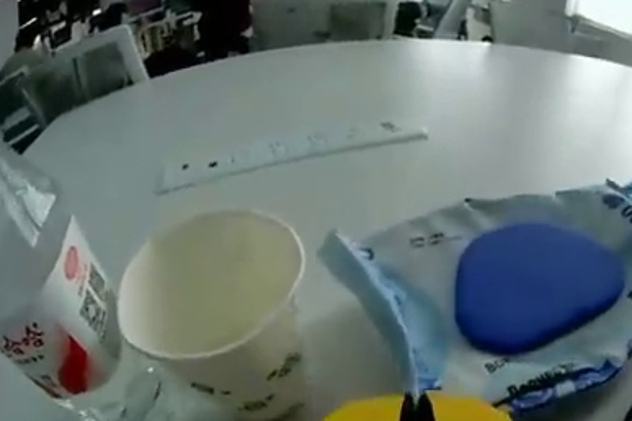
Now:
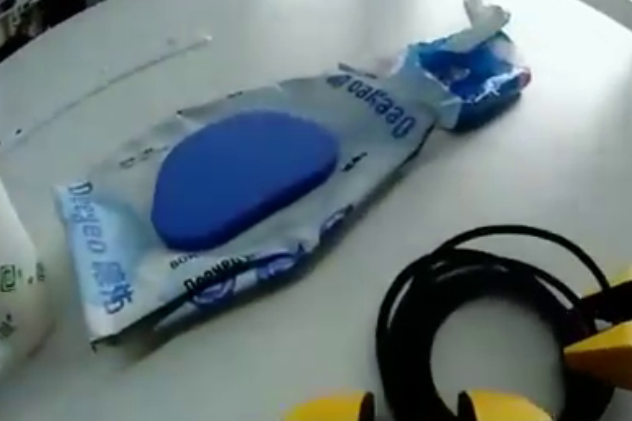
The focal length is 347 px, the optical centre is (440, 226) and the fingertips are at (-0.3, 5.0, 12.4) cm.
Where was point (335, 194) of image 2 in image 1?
[625, 319]
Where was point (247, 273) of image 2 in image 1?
[565, 383]
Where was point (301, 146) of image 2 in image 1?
[594, 265]
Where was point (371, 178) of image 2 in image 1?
out of view
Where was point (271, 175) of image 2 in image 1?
[575, 289]
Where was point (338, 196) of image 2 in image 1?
[628, 321]
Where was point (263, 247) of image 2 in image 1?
[572, 360]
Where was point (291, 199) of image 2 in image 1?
[589, 318]
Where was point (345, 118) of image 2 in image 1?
[621, 243]
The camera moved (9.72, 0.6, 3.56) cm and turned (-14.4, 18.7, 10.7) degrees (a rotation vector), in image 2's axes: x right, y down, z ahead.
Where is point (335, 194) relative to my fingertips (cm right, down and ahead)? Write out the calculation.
Same point in image 1: (625, 319)
Lens distortion: too large to triangulate
Depth by eye ≈ 16.3 cm
Right of the camera ≈ -5.1 cm
Down from the camera ≈ -1.5 cm
From the fingertips = (right, down, depth) - fingertips = (-5.1, -1.5, 16.3) - (-0.3, 5.0, 12.4) = (-4.8, -6.5, 3.9) cm
Would the fingertips close on that exact spot? no
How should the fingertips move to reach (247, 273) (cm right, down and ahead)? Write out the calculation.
Same point in image 1: (565, 383)
Lens distortion: too large to triangulate
Depth by eye ≈ 13.0 cm
Right of the camera ≈ -8.2 cm
Down from the camera ≈ 2.0 cm
From the fingertips = (right, down, depth) - fingertips = (-8.2, 2.0, 13.0) - (-0.3, 5.0, 12.4) = (-7.9, -3.0, 0.6) cm
Would the fingertips close on that exact spot? no
